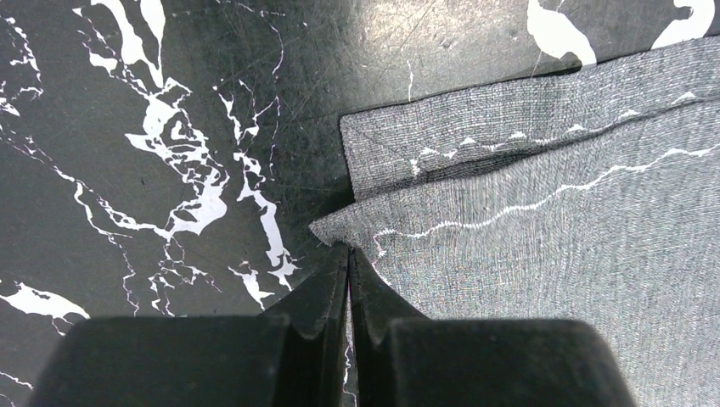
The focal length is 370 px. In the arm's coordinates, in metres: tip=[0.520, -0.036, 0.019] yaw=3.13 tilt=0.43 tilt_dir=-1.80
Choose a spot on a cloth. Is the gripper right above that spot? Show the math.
Cloth: pixel (533, 212)
Spot straight below the gripper: (347, 250)
Offset right in the picture: about 0.074 m
Offset up in the picture: about 0.017 m
Picture right, in the arm's axes = (cos(yaw), sin(yaw)) = (cos(3.13), sin(3.13)) = (-1.000, 0.012)
Picture up, in the arm's axes = (-sin(yaw), cos(yaw)) = (-0.012, -1.000)
Move = offset right * picture right + offset up * picture up = 0.074 * (-1.000, 0.012) + 0.017 * (-0.012, -1.000) = (-0.074, -0.016) m
Target = tip + move = (0.520, -0.036) + (-0.074, -0.016) = (0.446, -0.052) m
Length of the move = sqrt((-0.074)^2 + (-0.016)^2) = 0.076 m
Lined up (within 0.02 m)? 0.076 >= 0.02, so no
